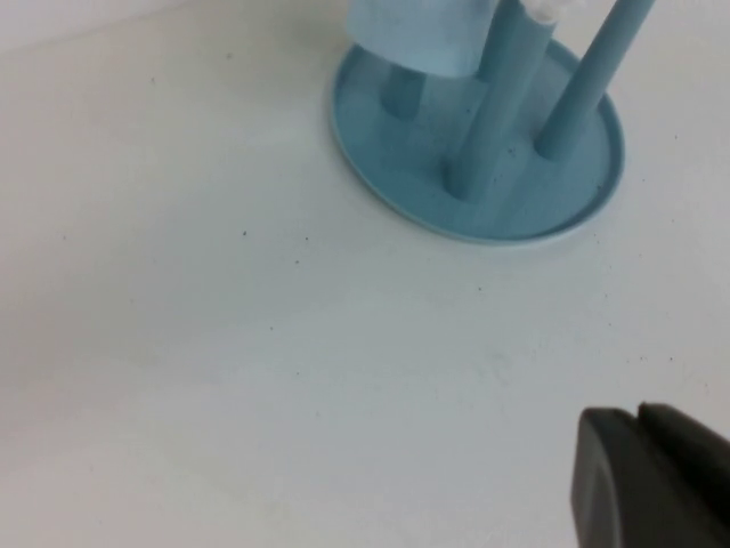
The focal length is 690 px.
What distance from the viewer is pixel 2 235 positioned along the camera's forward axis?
37.8cm

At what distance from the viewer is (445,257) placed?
0.414 m

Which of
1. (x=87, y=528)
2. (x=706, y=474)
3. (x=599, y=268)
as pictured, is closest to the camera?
(x=706, y=474)

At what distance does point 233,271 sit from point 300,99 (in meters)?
0.148

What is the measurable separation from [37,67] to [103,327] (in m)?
0.199

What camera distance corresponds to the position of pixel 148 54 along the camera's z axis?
1.545 feet

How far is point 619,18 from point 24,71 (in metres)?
0.359

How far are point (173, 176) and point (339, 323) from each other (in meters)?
0.138

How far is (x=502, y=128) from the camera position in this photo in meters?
0.384

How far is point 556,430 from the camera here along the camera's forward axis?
36.0 cm

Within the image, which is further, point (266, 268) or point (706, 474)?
point (266, 268)

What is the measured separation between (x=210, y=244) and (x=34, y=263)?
3.58 inches

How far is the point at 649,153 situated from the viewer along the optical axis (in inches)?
19.29

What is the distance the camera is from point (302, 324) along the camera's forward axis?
376 millimetres

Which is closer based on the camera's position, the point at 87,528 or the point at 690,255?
the point at 87,528

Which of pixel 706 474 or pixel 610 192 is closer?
pixel 706 474

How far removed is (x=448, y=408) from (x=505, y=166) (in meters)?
0.177

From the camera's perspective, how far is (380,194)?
426 mm

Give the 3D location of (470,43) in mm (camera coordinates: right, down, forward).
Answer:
(59, -137, 403)

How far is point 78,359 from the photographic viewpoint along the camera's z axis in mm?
346

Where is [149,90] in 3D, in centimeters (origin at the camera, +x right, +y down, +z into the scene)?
(-14.1, -12.3, 45.3)

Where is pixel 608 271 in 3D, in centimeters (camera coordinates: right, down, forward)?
(14.7, -0.6, 42.5)

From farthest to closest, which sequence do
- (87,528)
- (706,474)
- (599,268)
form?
1. (599,268)
2. (87,528)
3. (706,474)
